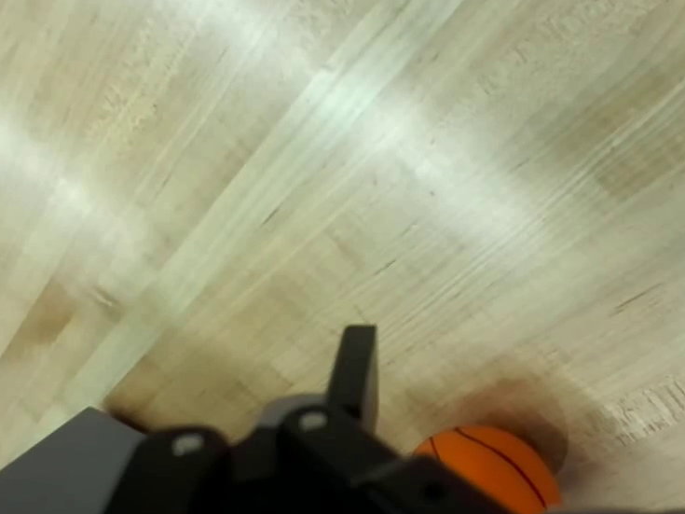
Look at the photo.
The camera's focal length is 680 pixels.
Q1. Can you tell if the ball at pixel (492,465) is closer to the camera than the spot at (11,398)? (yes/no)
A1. Yes

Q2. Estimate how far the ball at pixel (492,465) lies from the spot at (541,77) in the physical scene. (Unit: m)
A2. 0.180 m

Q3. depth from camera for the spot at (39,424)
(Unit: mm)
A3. 575 mm

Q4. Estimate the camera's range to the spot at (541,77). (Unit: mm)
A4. 268 mm

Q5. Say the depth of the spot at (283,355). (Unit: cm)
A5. 41.5 cm

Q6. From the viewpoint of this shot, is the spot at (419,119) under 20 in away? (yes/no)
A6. Yes

